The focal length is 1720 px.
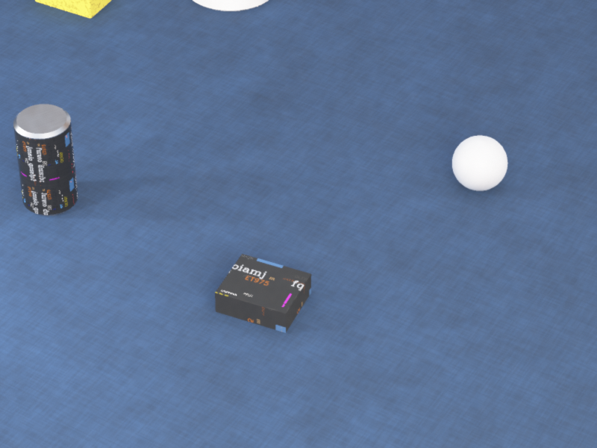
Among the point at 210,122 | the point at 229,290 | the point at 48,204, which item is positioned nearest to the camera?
the point at 229,290

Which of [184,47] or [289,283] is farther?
[184,47]

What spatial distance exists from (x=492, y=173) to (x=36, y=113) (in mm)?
541

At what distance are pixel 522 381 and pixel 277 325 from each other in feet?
0.900

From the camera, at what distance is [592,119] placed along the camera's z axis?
2.200m

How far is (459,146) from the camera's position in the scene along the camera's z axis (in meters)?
2.066

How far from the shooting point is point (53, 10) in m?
2.388

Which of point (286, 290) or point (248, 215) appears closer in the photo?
point (286, 290)

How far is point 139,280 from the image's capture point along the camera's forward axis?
1956 mm

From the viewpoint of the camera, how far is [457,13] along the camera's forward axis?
2.390 m

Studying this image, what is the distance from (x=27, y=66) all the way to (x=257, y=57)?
30.7cm

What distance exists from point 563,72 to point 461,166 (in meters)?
0.308

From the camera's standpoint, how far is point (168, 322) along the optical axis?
1.902m

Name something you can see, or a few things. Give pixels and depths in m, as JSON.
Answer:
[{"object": "ball", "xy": [479, 163], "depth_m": 2.041}, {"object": "box", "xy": [263, 293], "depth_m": 1.896}]

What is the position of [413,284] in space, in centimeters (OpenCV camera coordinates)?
(13.1, 6.8, 195.5)

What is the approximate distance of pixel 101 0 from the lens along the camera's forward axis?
7.802 ft

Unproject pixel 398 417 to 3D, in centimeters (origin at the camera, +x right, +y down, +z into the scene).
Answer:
(10.5, 20.2, 179.4)

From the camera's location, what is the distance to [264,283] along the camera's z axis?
6.262 ft
